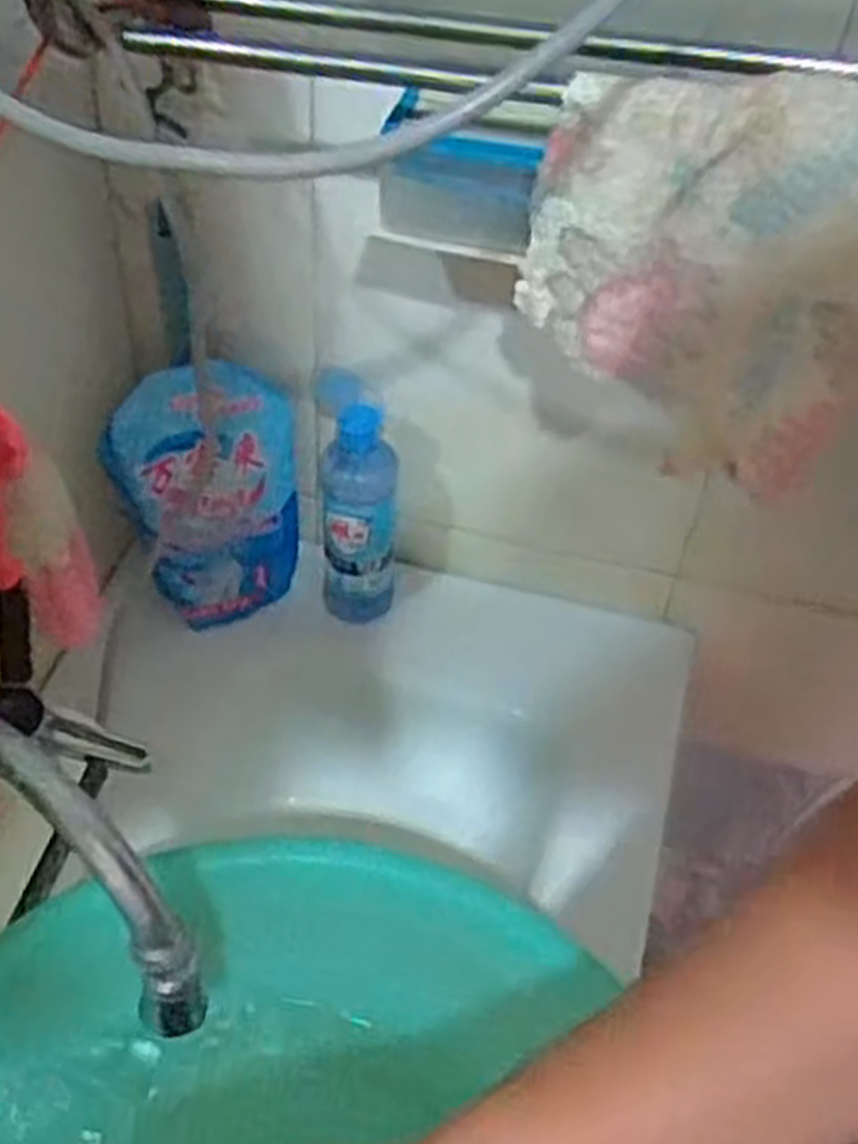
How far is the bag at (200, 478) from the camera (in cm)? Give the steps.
Opposite edges: (202, 360), (202, 631)
Physical size ~ 18.1 cm
Size in pixels = 631 - 360 = 271 px
Focal length ~ 1200 px
Depth = focal length * physical size / size in pixels = 1200 * 18.1 / 271 = 80.1 cm
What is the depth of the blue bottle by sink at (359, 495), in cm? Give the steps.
Opposite edges: (359, 393), (359, 625)
Physical size ~ 15.4 cm
Size in pixels = 625 - 393 = 232 px
Depth = focal length * physical size / size in pixels = 1200 * 15.4 / 232 = 79.7 cm
